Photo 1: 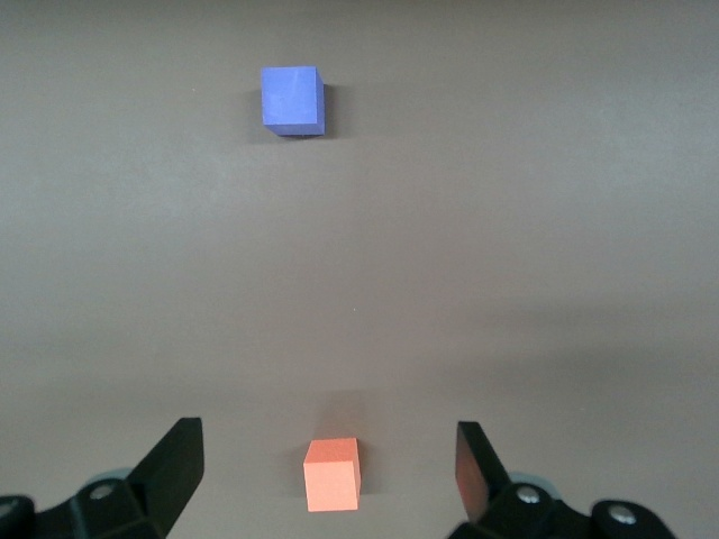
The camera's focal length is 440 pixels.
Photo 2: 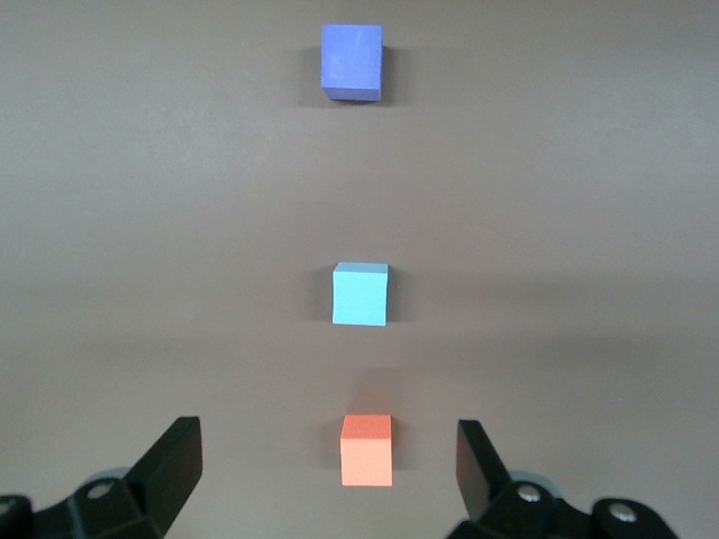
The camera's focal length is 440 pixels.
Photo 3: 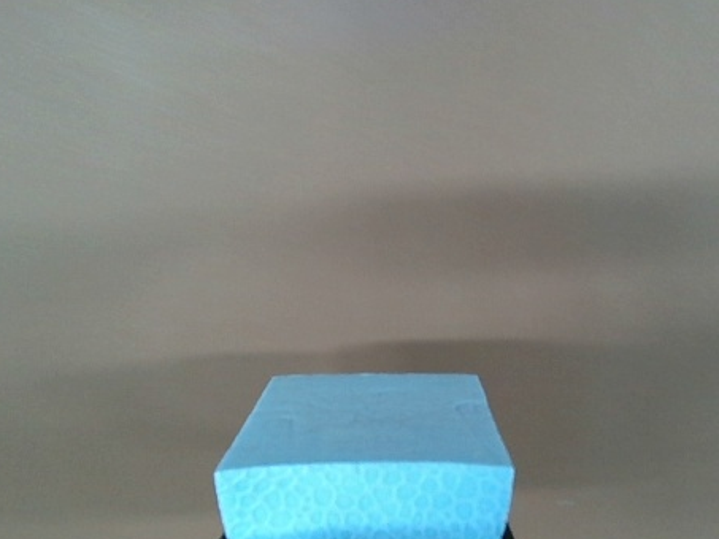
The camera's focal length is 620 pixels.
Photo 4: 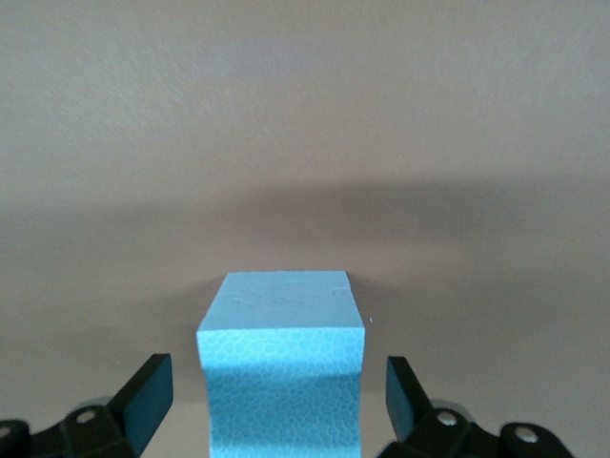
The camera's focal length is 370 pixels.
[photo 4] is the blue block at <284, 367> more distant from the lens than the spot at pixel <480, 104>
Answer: No
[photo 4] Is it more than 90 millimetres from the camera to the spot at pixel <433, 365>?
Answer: Yes
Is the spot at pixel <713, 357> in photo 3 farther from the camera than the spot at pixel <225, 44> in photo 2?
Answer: No
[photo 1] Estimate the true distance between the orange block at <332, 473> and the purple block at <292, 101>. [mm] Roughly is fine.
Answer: 428 millimetres
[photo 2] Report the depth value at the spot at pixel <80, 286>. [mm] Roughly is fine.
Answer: 557 millimetres
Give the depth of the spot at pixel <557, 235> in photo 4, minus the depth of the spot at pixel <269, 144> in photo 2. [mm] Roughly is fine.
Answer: -327 millimetres
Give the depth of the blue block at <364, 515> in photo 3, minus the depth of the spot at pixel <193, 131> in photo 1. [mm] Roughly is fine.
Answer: -411 millimetres
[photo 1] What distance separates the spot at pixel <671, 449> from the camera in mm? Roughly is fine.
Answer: 551 millimetres
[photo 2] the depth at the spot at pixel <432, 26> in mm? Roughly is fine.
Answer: 479 millimetres
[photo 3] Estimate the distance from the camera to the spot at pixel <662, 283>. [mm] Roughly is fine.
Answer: 225 millimetres
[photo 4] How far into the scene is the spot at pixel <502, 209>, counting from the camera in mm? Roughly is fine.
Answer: 181 millimetres
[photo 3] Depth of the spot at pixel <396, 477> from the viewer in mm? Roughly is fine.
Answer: 122 millimetres
